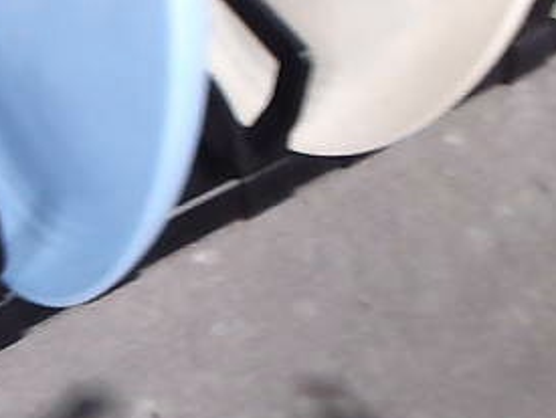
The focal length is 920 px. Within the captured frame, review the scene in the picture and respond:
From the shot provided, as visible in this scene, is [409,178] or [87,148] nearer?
[87,148]

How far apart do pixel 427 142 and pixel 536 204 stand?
53mm

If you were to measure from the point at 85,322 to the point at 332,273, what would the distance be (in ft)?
0.327

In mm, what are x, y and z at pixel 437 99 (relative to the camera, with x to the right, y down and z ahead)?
(56, -39, 328)

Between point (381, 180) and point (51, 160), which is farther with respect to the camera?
point (381, 180)

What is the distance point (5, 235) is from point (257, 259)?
0.335 ft

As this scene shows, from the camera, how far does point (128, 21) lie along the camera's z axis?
0.265 m

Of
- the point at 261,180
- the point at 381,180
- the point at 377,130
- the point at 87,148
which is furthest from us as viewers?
the point at 381,180

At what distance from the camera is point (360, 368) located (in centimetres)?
34.9

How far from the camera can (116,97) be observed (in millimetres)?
283

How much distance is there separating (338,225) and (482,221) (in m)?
0.060

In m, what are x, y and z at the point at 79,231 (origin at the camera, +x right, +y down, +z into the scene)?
(-0.069, 0.008, 0.316)

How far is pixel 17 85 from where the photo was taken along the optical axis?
1.121 feet

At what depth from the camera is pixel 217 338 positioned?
13.83 inches

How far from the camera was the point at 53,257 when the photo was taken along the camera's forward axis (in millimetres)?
321

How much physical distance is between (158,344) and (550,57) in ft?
0.783

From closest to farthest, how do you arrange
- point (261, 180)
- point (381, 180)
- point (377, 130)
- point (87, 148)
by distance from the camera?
1. point (87, 148)
2. point (377, 130)
3. point (261, 180)
4. point (381, 180)

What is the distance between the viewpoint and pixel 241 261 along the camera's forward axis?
37.2cm

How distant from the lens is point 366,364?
0.350 metres

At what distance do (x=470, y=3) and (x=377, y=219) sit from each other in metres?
0.104

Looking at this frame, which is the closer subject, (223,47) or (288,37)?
(288,37)

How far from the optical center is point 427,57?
340mm

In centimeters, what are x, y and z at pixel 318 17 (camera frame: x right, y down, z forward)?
(1.7, -8.0, 38.1)
